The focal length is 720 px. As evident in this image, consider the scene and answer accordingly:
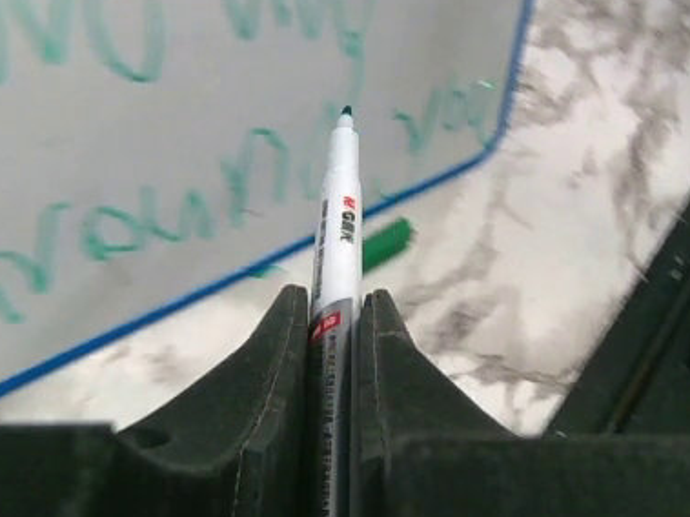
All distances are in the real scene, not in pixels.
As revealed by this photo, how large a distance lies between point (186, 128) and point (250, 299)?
8.6cm

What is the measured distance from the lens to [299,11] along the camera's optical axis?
9.80 inches

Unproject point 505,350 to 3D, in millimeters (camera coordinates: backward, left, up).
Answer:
(-344, -77, -44)

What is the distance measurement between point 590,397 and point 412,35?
0.200m

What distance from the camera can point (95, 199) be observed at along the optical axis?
0.244m

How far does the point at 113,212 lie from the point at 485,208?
0.636 feet

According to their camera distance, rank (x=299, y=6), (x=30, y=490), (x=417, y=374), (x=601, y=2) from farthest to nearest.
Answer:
(x=601, y=2), (x=299, y=6), (x=417, y=374), (x=30, y=490)

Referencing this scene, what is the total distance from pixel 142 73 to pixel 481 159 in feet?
0.672

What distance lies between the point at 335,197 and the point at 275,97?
0.382ft

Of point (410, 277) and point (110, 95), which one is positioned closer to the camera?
point (110, 95)

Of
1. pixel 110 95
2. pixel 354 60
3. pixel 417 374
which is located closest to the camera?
pixel 417 374

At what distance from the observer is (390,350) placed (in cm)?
10.8

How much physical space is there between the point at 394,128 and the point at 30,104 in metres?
0.156

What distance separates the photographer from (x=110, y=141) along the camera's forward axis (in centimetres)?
23.4

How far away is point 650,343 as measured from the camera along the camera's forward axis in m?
0.390

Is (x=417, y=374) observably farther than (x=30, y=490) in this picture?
Yes

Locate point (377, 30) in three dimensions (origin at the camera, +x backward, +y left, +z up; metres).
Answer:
(-0.276, -0.013, 0.090)

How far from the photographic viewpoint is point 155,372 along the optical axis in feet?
0.929

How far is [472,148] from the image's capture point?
0.365 m

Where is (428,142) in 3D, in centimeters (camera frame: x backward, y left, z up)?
(-33.7, -4.0, 5.5)

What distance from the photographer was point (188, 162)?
25.9cm

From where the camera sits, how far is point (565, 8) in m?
0.452

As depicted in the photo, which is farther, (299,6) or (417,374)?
(299,6)
